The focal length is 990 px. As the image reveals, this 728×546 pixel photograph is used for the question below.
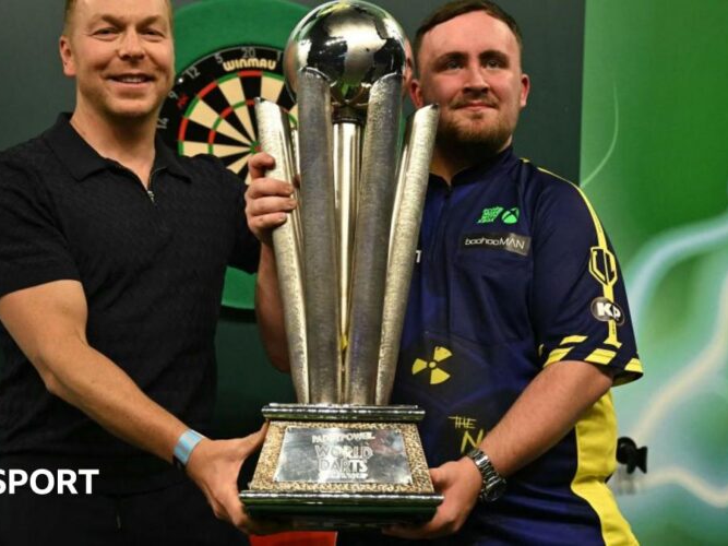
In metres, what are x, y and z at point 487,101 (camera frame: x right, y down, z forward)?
(0.22, -0.30, 1.74)

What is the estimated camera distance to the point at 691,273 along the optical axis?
8.27 feet

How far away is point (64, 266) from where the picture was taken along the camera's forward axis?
1.63 meters

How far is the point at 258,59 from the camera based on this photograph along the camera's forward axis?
247cm

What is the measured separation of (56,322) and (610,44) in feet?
5.22

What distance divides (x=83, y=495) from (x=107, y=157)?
599 mm

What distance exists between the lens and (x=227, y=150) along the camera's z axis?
246 cm

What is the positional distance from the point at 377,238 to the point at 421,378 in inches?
11.6

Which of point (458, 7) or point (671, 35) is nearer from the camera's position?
point (458, 7)

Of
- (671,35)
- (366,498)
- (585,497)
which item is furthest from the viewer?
(671,35)

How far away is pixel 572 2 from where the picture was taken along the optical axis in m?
2.53

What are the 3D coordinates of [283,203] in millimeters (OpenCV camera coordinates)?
(-122, -105, 1494)

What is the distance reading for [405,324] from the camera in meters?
1.68

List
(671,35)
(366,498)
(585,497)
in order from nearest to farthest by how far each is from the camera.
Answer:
(366,498), (585,497), (671,35)

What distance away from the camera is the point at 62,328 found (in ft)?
5.23

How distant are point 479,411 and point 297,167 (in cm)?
49

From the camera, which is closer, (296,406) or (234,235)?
(296,406)

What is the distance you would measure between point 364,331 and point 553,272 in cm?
37

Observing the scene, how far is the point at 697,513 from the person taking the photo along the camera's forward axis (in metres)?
2.54

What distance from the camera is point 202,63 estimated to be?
8.03 feet

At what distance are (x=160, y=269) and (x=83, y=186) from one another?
0.20 meters

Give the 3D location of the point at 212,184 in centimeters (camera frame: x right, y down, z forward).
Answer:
(-29, -17, 190)

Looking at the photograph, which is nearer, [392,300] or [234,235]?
[392,300]
